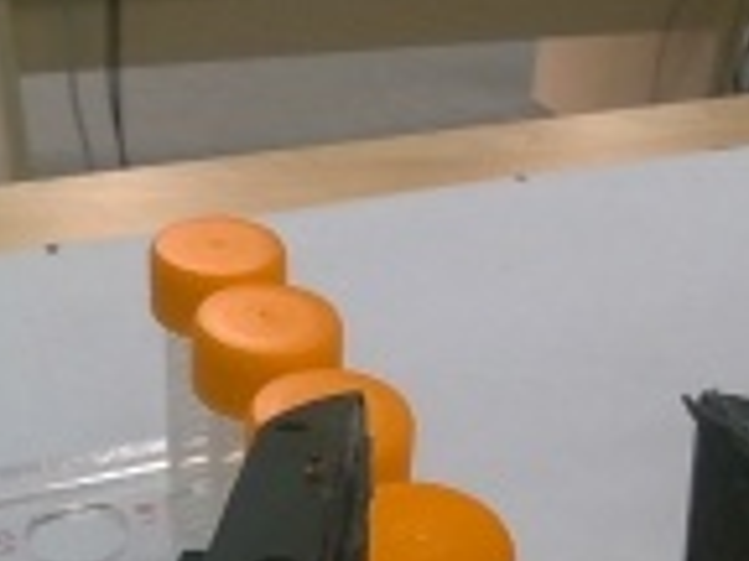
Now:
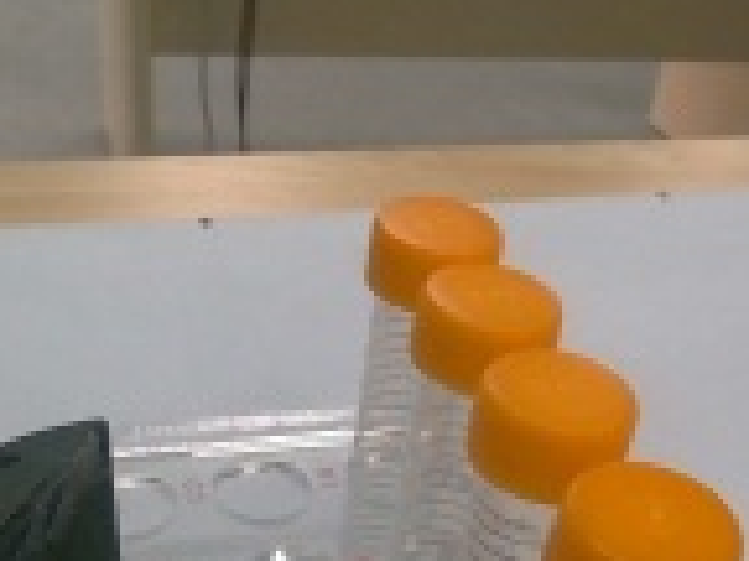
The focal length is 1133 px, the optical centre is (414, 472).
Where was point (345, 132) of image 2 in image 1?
[230, 136]
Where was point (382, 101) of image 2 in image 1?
[264, 101]
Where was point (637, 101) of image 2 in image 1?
[518, 80]
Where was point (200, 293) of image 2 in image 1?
[48, 324]
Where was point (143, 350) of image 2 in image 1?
out of view
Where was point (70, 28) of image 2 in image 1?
out of view
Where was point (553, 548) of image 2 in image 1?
out of view
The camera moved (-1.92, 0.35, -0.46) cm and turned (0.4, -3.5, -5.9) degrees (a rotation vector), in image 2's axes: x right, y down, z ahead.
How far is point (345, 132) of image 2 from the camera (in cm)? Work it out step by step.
Match in image 1: (230, 136)
Lens distortion: small
With the camera's turn undone = (230, 136) rotated by (-0.4, 3.5, 5.9) degrees = (335, 133)
Parallax in x = 335 - 345 = -10 px
Pixels from centre = 335 - 414 = -79 px
Depth = (focal length · move right - pixels from centre · move ahead) / parallax = (1133 · (-1.92) - (-79) · (-0.46)) / (-10) = (-2175.36 - 36.34) / (-10) = -2211.7 / (-10) = 221.2 cm
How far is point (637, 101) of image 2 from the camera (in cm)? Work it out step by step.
Match in image 1: (518, 80)
Lens distortion: small
With the camera's turn undone = (518, 80) rotated by (-0.4, 3.5, 5.9) degrees = (628, 102)
Parallax in x = 628 - 637 = -9 px, too small to triangulate
Depth ≈ 251.8 cm
